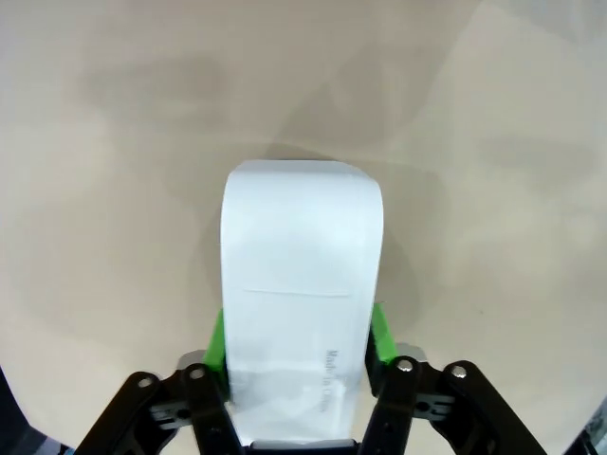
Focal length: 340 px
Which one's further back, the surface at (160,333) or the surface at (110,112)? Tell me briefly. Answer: Looks like the surface at (160,333).
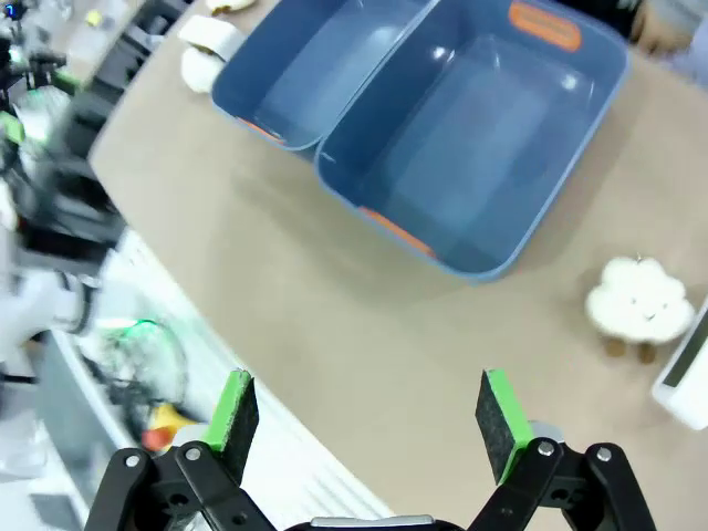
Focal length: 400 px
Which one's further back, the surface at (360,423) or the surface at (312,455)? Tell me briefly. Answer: Looks like the surface at (312,455).
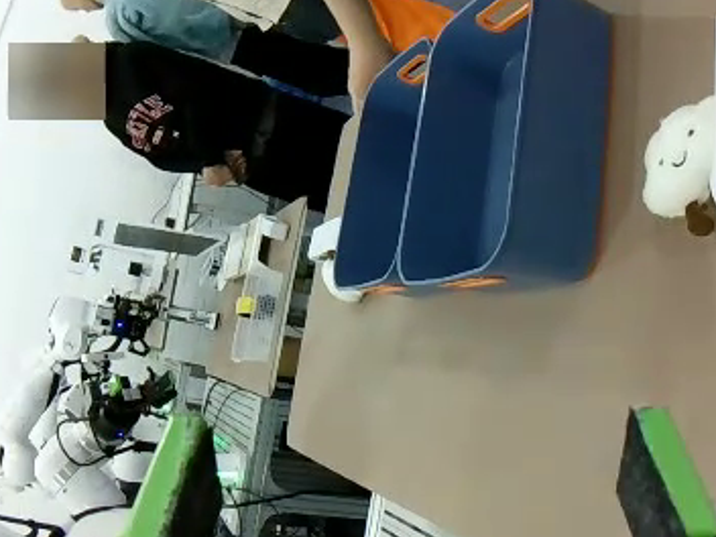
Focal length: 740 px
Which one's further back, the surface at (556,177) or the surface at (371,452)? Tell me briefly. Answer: Looks like the surface at (371,452).
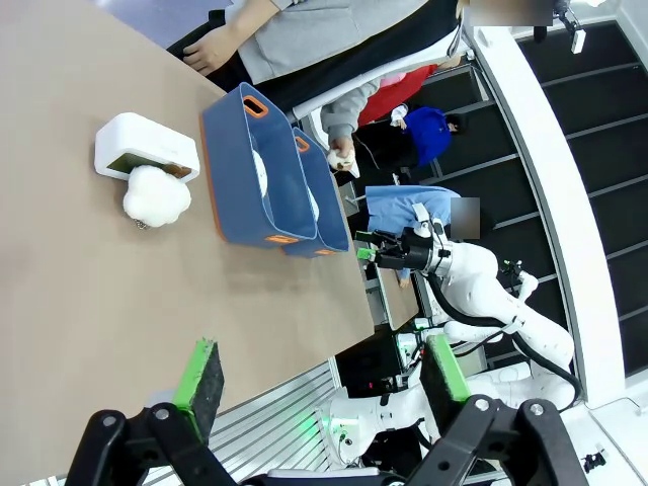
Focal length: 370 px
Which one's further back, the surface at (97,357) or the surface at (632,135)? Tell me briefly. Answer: Looks like the surface at (632,135).
